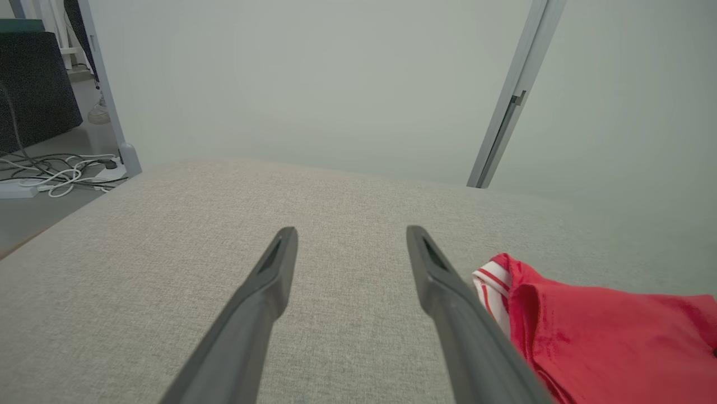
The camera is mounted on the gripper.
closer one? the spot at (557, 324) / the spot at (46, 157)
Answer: The spot at (557, 324)
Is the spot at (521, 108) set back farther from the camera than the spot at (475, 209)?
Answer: Yes
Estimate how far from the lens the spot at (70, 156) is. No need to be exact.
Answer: About 131cm
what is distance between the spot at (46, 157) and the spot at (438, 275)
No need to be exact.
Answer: About 195cm
